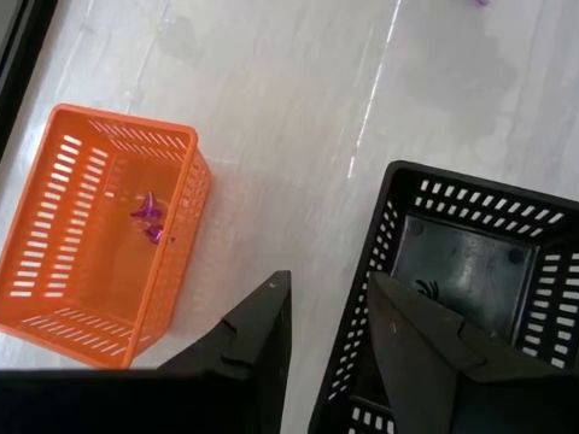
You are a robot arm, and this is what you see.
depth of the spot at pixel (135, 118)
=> Somewhere near 252 mm.
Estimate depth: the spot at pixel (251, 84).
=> Close to 303 mm.
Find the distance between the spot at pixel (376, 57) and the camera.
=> The spot at pixel (376, 57) sits about 283 mm away.
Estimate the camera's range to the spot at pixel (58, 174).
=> 278 mm or so.
